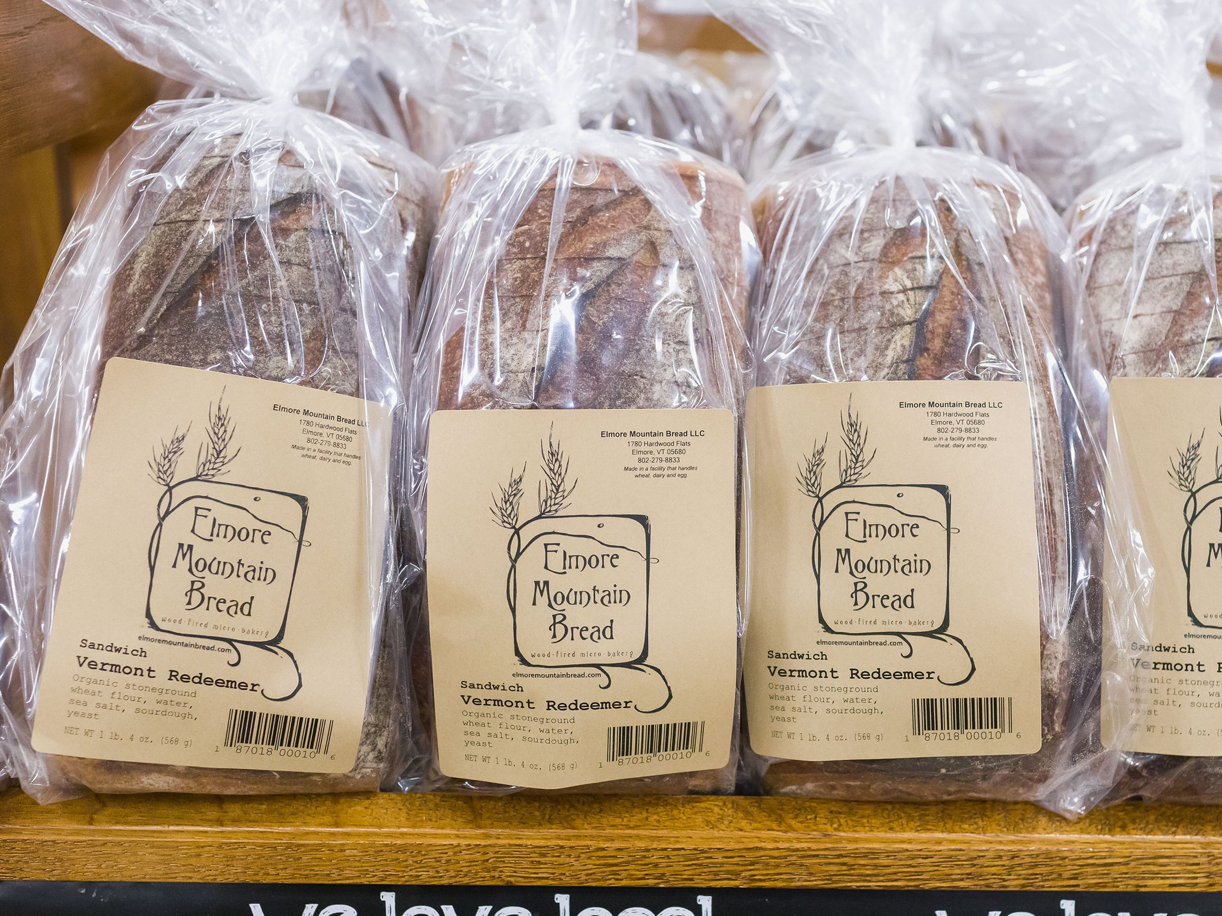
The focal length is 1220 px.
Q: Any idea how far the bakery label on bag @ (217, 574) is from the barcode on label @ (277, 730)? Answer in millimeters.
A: They're about 53 millimeters apart.
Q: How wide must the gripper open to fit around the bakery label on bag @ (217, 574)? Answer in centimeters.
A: Something like 10.0 centimeters.
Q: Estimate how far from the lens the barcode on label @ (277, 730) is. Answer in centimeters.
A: It's about 39.0 centimeters away.
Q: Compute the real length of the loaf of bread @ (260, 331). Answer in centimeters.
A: around 21.6 centimeters
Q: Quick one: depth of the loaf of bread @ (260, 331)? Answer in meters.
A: The loaf of bread @ (260, 331) sits about 0.399 meters away.
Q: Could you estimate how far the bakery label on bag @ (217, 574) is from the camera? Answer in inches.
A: About 15.1 inches.
